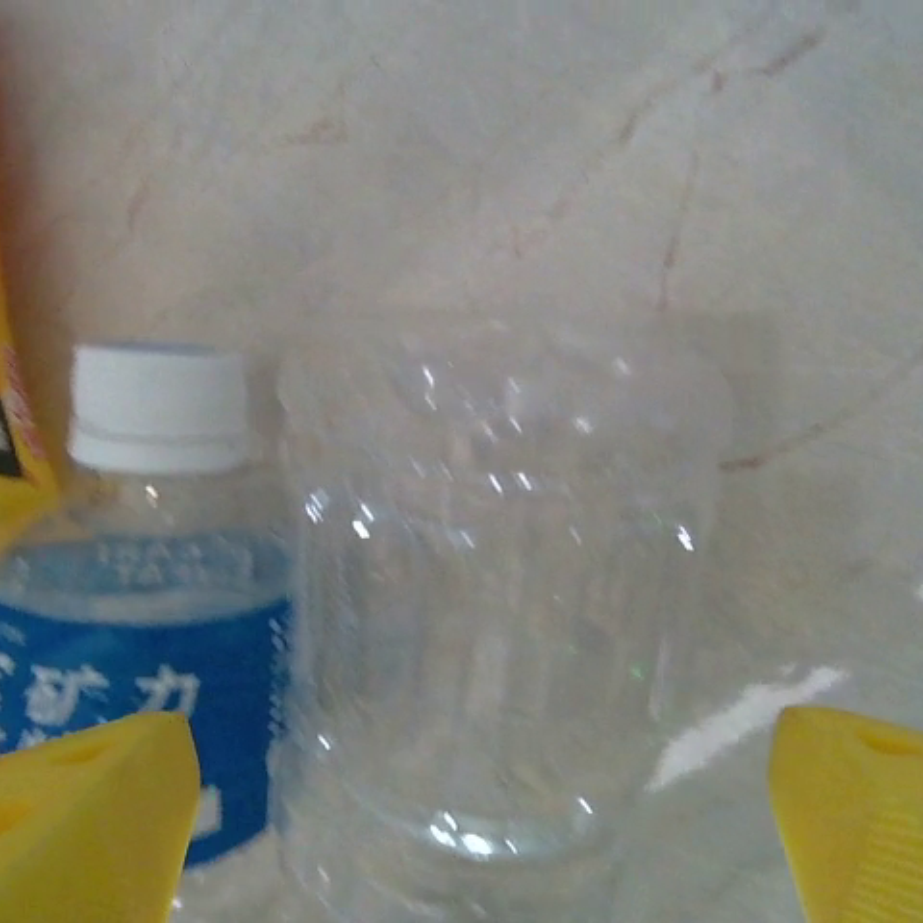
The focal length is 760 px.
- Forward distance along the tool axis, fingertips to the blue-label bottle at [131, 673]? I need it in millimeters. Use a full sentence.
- The approach-axis offset between the TCP and the blue-label bottle at [131, 673] is 23 millimeters.
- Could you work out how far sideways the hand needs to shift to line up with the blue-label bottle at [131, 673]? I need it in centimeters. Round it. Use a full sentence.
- To be in line with the blue-label bottle at [131, 673], the fingertips should slide 5 centimeters to the left.
